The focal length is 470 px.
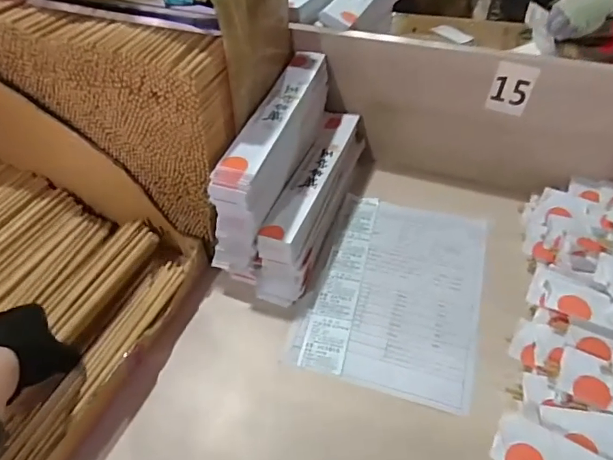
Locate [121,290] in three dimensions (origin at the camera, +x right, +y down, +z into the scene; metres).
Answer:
(-0.215, 0.070, 0.546)

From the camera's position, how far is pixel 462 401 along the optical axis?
0.48 meters

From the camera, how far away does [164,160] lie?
54.2 cm

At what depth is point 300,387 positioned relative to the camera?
1.629 ft

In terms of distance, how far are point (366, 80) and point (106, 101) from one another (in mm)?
374

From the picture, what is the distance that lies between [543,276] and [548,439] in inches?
6.84

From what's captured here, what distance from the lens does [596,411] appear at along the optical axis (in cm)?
41.3

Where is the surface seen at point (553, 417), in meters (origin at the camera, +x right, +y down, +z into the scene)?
(0.218, 0.165, 0.418)

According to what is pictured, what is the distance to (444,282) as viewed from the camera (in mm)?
575

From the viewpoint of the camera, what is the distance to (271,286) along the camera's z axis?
22.93 inches

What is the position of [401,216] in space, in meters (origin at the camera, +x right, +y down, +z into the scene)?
(0.136, -0.020, 0.672)

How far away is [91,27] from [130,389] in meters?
0.40

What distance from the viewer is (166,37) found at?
50.4 centimetres

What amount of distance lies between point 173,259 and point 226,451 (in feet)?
0.84

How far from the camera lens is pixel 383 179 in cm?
74.1

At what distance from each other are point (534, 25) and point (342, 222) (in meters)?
0.60

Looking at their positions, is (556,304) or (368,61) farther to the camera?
(368,61)

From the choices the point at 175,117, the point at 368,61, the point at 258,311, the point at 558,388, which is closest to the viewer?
the point at 558,388

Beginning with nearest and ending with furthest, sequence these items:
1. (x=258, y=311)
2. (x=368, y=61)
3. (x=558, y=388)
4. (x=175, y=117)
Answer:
(x=558, y=388)
(x=175, y=117)
(x=258, y=311)
(x=368, y=61)

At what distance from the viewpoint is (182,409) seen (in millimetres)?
487

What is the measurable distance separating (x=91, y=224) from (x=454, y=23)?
92.1cm

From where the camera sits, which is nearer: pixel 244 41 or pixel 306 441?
pixel 306 441
